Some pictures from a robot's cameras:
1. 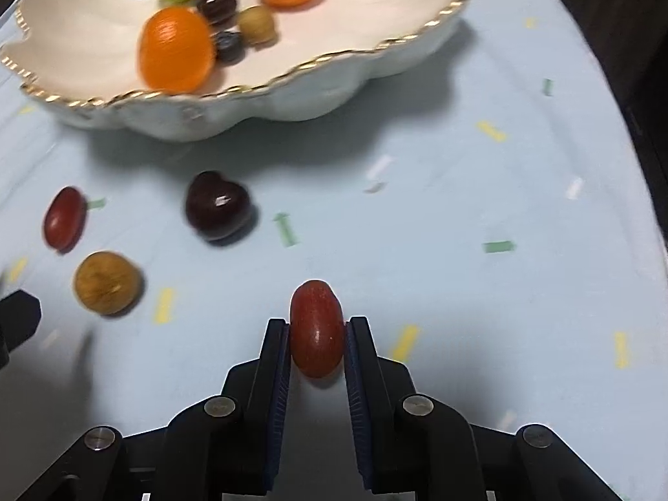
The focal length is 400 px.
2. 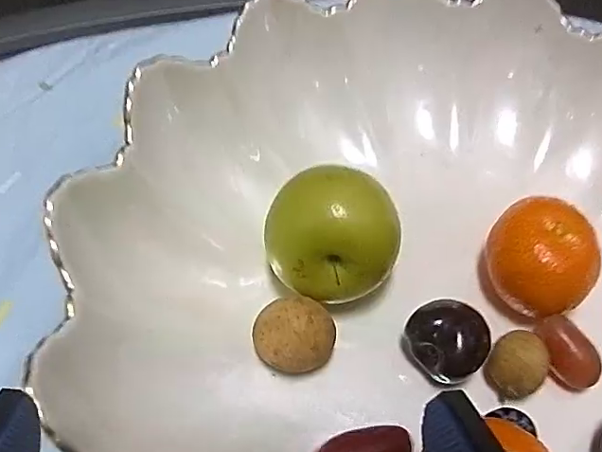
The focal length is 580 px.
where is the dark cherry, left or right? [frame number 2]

right

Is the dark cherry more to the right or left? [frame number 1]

left

